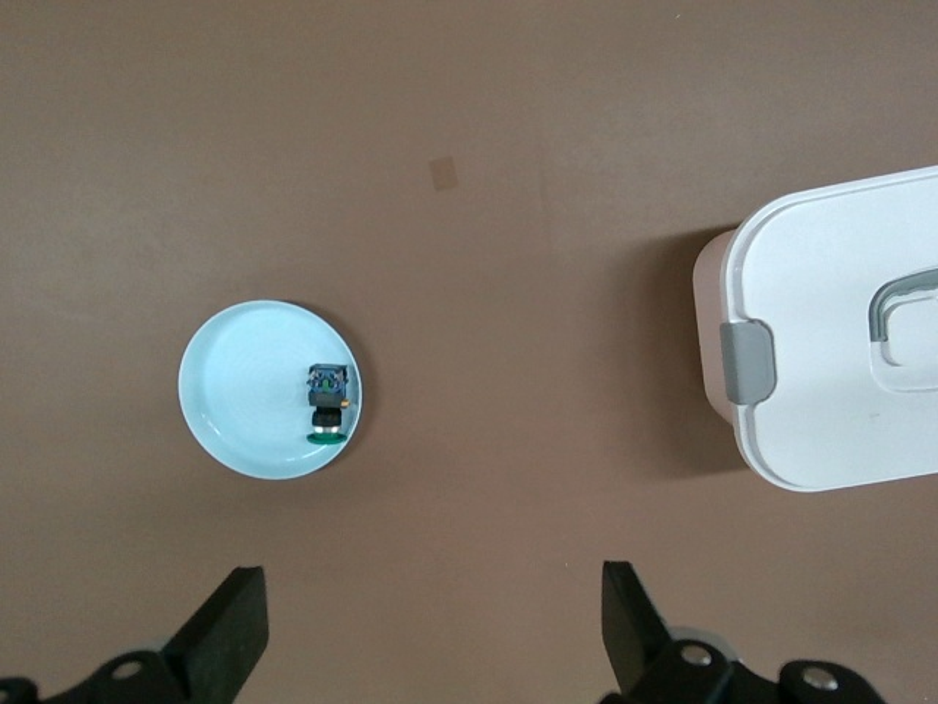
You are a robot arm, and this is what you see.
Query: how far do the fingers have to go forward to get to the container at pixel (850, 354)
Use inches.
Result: about 10.8in
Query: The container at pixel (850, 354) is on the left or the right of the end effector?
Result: right
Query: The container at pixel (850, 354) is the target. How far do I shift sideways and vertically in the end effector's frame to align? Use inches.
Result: 11.8in right, 1.6in up
